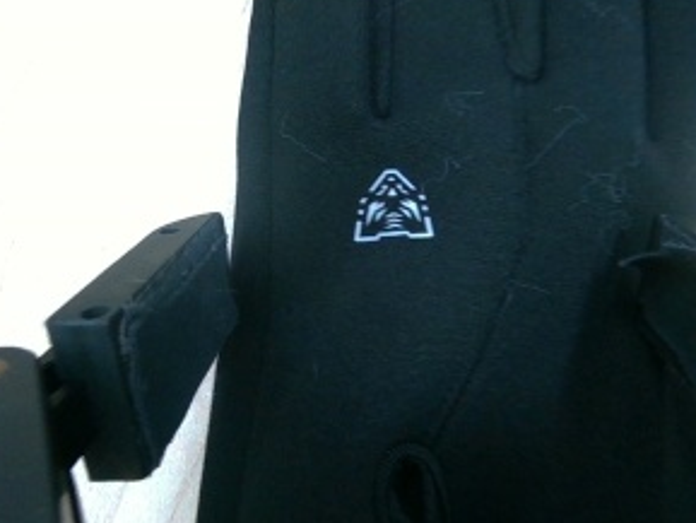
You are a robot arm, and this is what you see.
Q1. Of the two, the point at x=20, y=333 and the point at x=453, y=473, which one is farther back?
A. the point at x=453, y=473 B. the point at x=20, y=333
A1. B

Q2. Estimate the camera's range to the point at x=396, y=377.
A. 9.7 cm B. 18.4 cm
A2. A

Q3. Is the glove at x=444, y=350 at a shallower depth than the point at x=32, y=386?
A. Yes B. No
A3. B

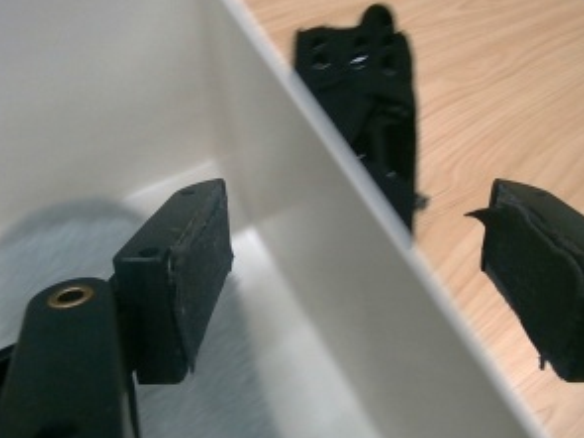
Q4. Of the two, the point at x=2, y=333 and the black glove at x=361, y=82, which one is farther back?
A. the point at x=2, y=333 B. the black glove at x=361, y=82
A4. B

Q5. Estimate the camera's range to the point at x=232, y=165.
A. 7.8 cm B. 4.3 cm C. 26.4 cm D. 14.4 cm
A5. C

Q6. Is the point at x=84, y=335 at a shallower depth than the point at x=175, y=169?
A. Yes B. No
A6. A

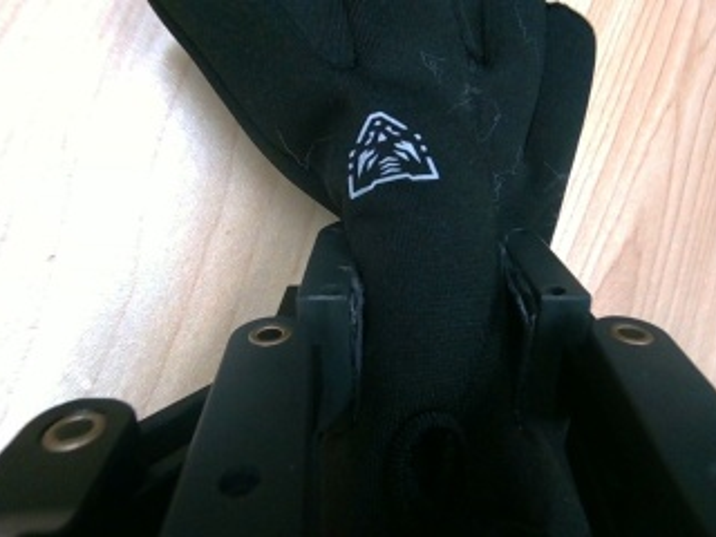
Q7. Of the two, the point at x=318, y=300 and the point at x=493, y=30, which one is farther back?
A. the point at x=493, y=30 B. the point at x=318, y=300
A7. A

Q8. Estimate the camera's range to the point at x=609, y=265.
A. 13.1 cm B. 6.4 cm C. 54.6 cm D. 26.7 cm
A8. A

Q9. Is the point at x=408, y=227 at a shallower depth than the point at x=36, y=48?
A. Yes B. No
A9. A

